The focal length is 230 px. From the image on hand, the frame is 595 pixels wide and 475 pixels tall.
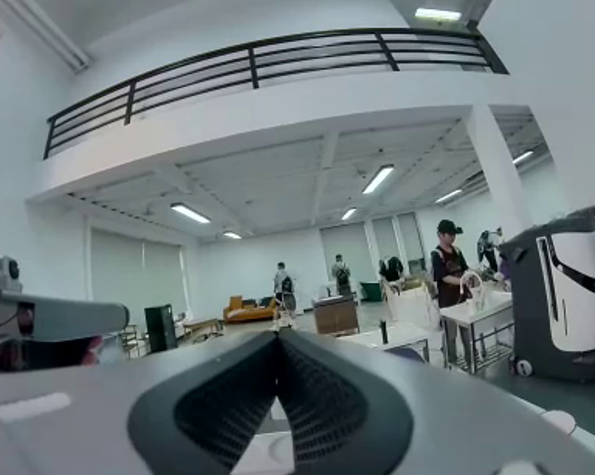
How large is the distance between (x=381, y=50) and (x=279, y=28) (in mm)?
1209

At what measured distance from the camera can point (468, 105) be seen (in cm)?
177.5

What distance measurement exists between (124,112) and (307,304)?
5597mm

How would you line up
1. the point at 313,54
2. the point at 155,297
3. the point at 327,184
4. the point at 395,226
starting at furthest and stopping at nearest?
the point at 395,226, the point at 155,297, the point at 327,184, the point at 313,54

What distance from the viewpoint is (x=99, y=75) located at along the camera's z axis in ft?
6.724

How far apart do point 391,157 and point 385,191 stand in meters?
1.579

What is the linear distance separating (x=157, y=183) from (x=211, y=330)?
3.973 metres

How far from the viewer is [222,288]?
6.043 metres

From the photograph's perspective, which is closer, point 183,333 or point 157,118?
point 157,118

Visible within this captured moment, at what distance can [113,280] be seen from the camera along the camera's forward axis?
3.361 m

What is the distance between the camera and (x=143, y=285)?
4211 mm

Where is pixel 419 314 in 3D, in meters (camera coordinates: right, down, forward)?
(1.973, 1.272, 3.554)

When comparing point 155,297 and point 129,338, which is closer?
point 129,338

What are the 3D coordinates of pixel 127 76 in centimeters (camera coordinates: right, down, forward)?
(-207.2, -196.0, 206.0)

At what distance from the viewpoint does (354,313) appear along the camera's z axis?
3986mm

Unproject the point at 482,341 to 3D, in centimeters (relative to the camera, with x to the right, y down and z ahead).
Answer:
(158.4, 90.8, 166.8)

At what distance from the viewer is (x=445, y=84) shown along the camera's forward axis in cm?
176.9

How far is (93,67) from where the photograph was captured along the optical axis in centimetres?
204.2

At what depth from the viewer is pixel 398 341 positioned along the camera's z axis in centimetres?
164.3

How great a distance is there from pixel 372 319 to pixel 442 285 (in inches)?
104.53

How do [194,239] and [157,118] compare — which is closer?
[157,118]

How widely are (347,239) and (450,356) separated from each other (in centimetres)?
435.6

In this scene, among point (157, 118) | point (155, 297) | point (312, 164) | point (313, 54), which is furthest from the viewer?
point (155, 297)
